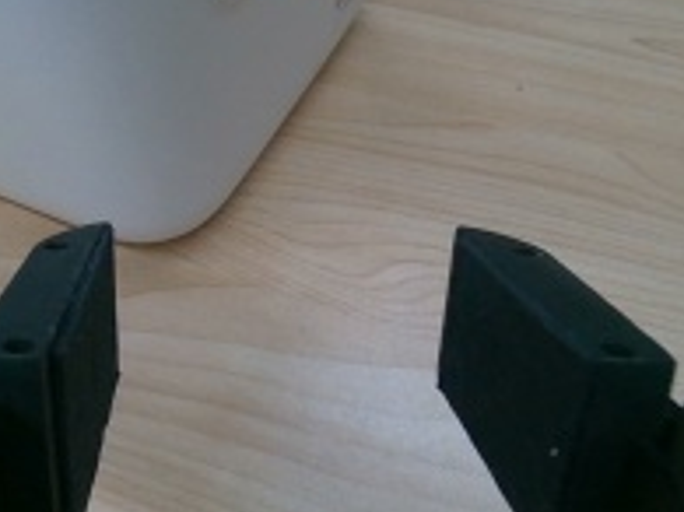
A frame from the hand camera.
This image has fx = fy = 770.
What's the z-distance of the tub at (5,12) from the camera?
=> around 176 millimetres
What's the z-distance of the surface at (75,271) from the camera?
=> around 88 millimetres
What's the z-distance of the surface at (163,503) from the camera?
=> around 214 millimetres
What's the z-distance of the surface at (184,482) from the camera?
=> around 218 millimetres
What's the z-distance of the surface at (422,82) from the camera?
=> around 309 millimetres
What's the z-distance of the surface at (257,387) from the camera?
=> around 235 millimetres
